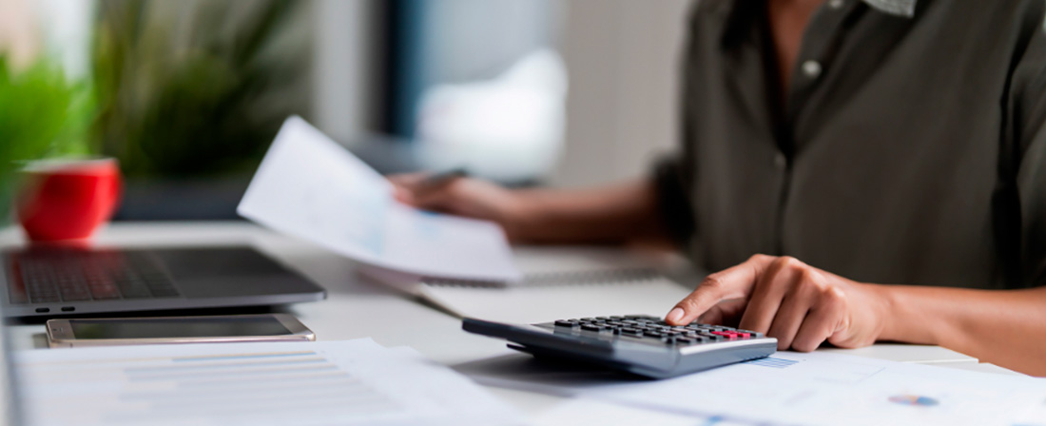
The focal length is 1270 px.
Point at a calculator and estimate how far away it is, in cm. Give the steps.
Location: (630, 343)
Opposite edges: (461, 324), (775, 350)
Size in the image = √((775 − 461)² + (350 − 324)²) = 315 px
Real size ≈ 16.9 cm
Depth = focal length × real size ÷ size in the image = 1270 × 16.9 ÷ 315 = 68.1 cm
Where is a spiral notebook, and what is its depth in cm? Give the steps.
Location: (552, 286)
Opposite edges: (364, 273), (690, 289)
Size in the image = √((690 − 364)² + (289 − 273)²) = 326 px
Real size ≈ 24.2 cm
Depth = focal length × real size ÷ size in the image = 1270 × 24.2 ÷ 326 = 94.3 cm
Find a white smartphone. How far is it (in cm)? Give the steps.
Location: (175, 331)
Opposite edges: (48, 333), (311, 331)
Size in the image = √((311 − 48)² + (333 − 331)²) = 263 px
Real size ≈ 15.1 cm
Depth = focal length × real size ÷ size in the image = 1270 × 15.1 ÷ 263 = 72.9 cm
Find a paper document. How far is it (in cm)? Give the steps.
Location: (364, 213)
Opposite edges: (260, 168), (519, 278)
Size in the image = √((519 − 260)² + (278 − 168)²) = 281 px
Real size ≈ 21.3 cm
Depth = focal length × real size ÷ size in the image = 1270 × 21.3 ÷ 281 = 96.3 cm
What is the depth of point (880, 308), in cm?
76.7
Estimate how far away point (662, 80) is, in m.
1.560
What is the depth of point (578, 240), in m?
1.238
